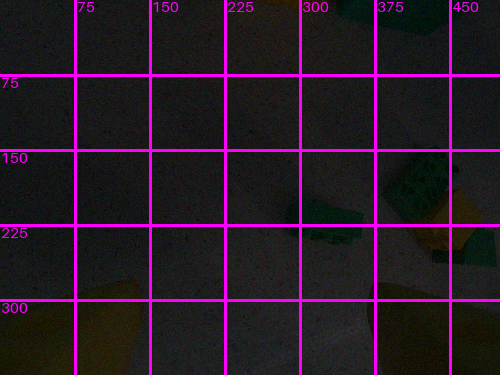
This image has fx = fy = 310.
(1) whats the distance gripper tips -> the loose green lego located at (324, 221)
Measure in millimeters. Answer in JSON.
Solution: {"value_mm": 128}
